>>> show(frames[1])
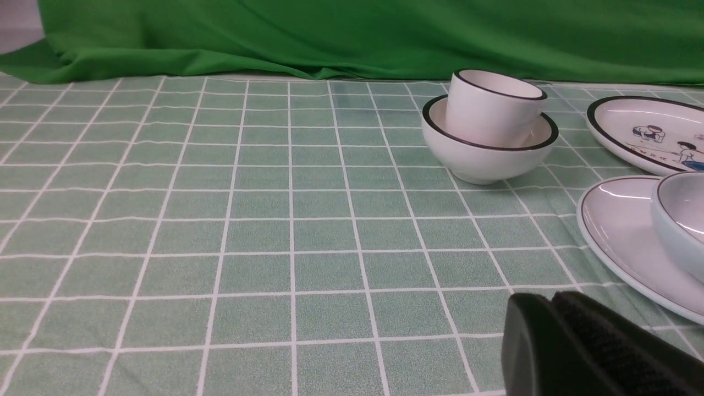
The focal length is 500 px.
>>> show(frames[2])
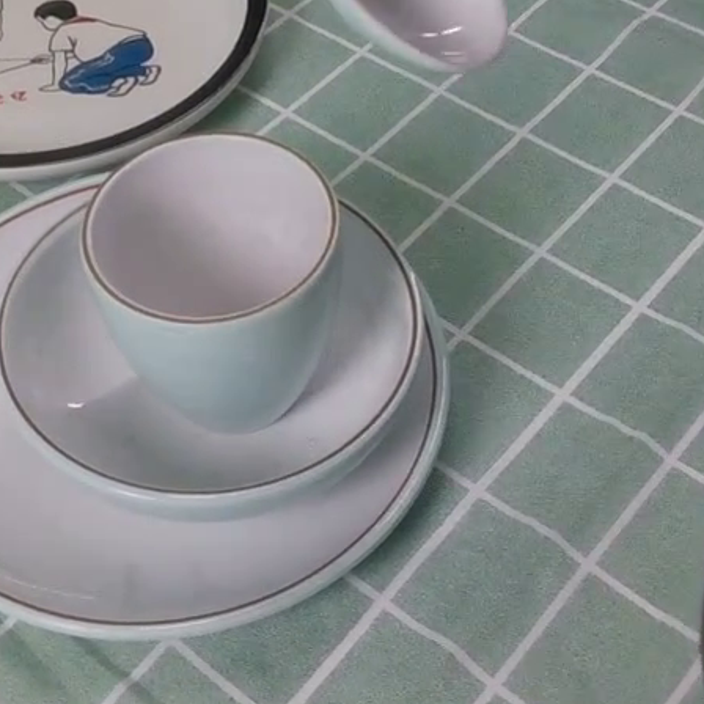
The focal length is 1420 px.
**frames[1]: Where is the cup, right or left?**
right

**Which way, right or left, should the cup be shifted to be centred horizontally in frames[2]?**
right

